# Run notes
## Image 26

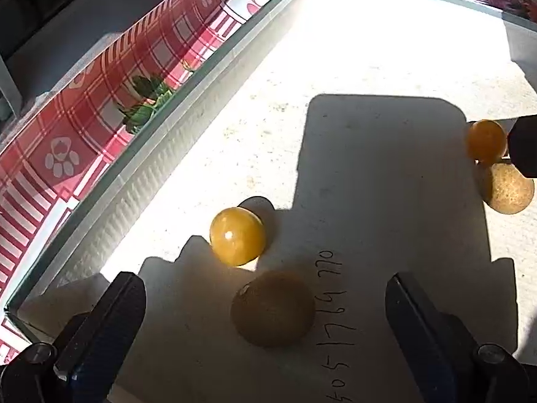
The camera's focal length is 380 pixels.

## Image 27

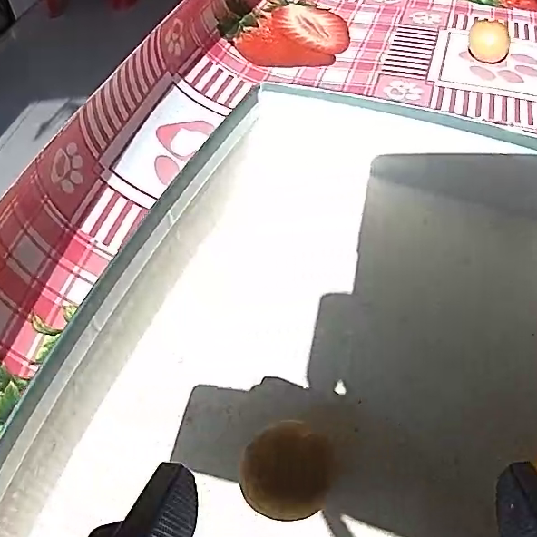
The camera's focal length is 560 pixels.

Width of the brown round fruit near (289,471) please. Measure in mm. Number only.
25

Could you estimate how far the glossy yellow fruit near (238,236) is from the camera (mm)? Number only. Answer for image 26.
133

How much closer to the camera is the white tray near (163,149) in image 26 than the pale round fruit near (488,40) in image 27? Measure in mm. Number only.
103

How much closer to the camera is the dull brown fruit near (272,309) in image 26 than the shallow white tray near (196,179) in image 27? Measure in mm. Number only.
81

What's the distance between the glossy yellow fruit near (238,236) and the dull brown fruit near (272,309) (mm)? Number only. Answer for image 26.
32

